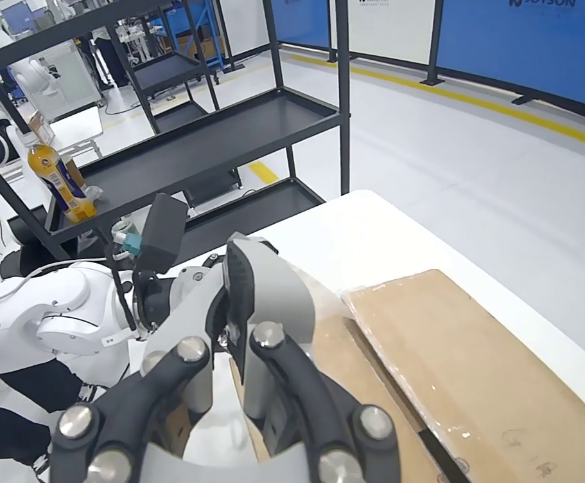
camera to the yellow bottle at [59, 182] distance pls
approx. 0.56 meters
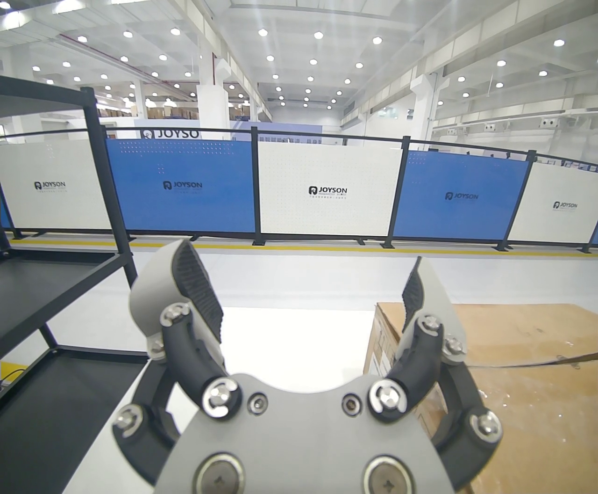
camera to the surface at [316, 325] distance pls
approx. 0.49 meters
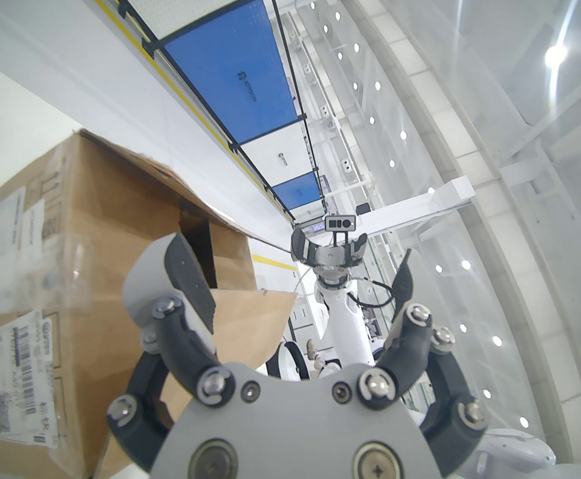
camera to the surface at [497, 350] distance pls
approx. 4.27 meters
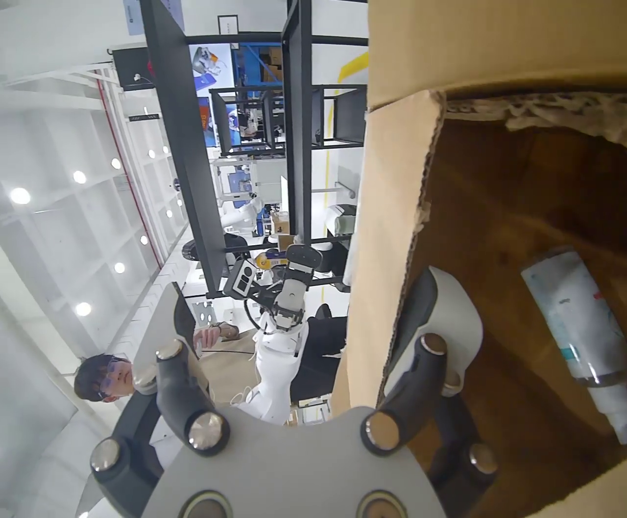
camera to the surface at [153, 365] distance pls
approx. 0.08 meters
